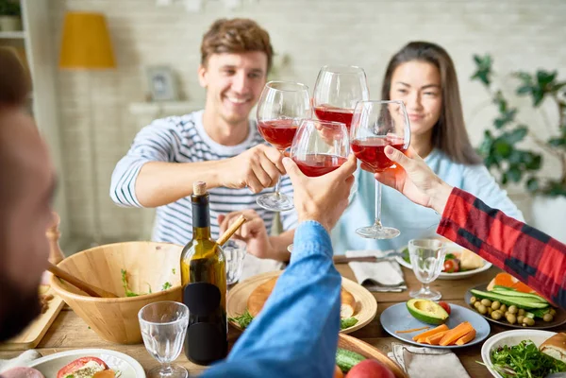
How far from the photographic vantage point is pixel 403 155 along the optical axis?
134 centimetres

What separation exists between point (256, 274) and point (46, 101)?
120 inches

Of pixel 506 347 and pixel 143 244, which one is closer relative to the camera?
pixel 506 347

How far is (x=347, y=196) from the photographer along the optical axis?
1161 millimetres

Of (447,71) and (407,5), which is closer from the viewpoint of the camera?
(447,71)

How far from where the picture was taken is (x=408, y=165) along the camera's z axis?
1.39 m

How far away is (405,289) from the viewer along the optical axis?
1659mm

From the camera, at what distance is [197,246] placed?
1221mm

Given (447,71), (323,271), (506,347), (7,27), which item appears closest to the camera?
(323,271)

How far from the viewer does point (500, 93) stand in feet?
13.5

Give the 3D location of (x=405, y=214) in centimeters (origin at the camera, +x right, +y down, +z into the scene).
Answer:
(56, 12, 252)

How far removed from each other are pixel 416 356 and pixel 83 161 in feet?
12.4

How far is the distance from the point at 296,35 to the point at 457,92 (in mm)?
2008

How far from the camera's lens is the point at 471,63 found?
169 inches

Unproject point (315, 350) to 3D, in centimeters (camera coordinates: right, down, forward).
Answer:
(4, 22, 73)

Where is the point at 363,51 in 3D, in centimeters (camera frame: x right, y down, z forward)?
(63, -107, 427)

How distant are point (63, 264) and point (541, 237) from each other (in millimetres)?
1180

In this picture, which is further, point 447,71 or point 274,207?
point 447,71

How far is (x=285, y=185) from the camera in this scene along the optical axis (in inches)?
92.1

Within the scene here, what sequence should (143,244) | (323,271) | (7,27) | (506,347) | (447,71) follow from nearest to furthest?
(323,271)
(506,347)
(143,244)
(447,71)
(7,27)

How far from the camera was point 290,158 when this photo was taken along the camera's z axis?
1237 millimetres

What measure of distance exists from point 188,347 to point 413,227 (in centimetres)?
153

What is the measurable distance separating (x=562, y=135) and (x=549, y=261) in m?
3.14
